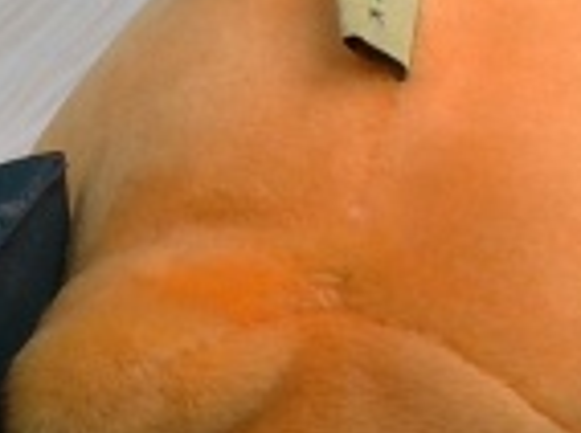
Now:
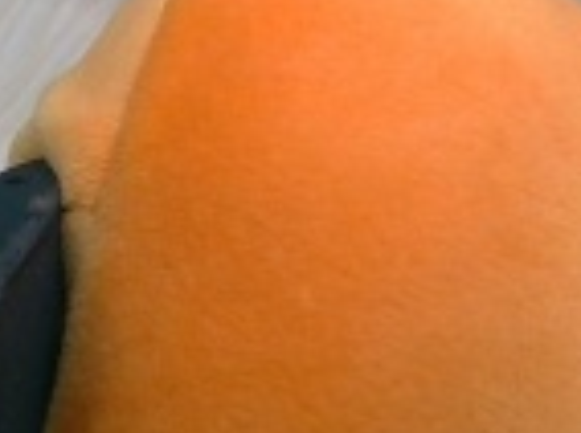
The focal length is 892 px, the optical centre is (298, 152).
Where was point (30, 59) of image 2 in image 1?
out of view
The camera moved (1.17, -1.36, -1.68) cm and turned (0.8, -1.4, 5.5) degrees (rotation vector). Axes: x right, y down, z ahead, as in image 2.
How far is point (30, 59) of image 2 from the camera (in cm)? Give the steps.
Match in image 1: out of view, so can't triangulate
Estimated depth ≈ 29.0 cm
